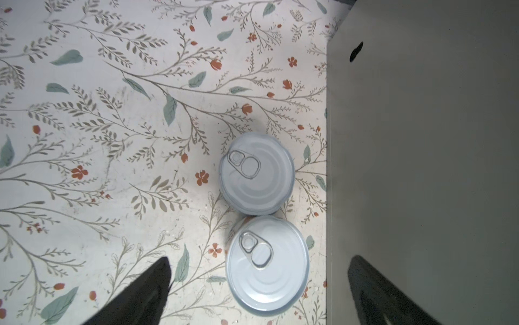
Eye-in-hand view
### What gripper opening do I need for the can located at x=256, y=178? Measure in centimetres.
7.4

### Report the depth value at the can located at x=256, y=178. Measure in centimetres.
17.3

